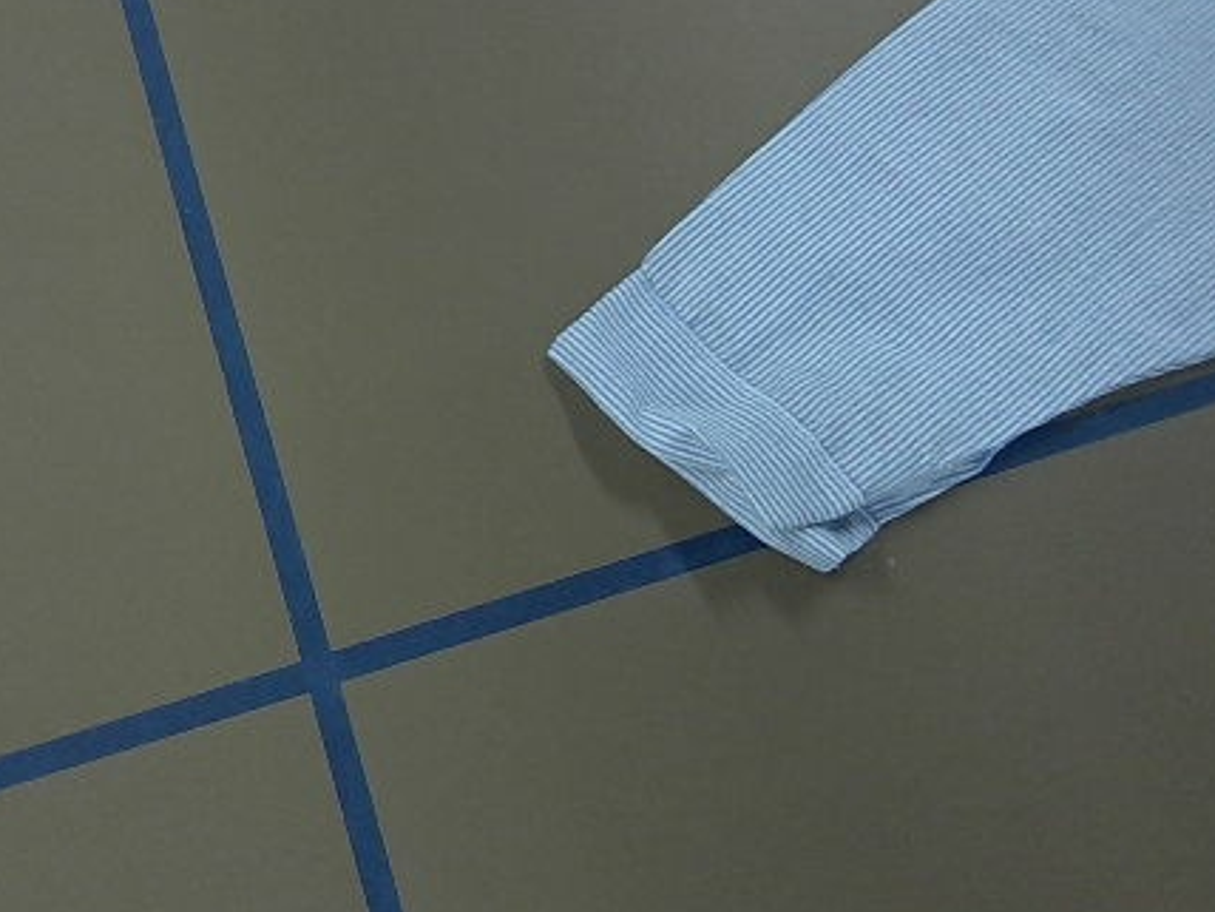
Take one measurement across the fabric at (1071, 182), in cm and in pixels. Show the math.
Actual span ≈ 15.1 cm
Edge pixels: (932, 6), (1209, 356)
Span in pixels = √((1209 − 932)² + (356 − 6)²) = 446 px
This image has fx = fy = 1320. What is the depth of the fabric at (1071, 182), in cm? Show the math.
Depth = focal length × actual span ÷ span in pixels = 1320 × 15.1 ÷ 446 = 44.7 cm
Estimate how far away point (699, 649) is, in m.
0.421
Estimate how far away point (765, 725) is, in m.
0.415
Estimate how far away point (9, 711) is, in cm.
42.4
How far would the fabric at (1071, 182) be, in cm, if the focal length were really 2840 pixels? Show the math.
Depth = focal length × actual span ÷ span in pixels = 2840 × 15.1 ÷ 446 = 96.2 cm
